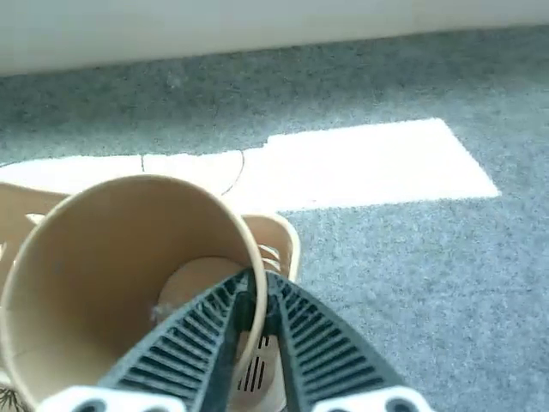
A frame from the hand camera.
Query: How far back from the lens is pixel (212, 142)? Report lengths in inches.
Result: 15.1 in.
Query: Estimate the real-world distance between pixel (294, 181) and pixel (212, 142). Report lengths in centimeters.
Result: 9.4 cm.
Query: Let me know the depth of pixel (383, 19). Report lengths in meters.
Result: 0.440 m.
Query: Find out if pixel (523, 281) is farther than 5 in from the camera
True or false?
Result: True.
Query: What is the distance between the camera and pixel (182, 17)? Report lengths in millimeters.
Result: 411 mm.
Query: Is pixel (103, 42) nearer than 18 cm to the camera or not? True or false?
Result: False.
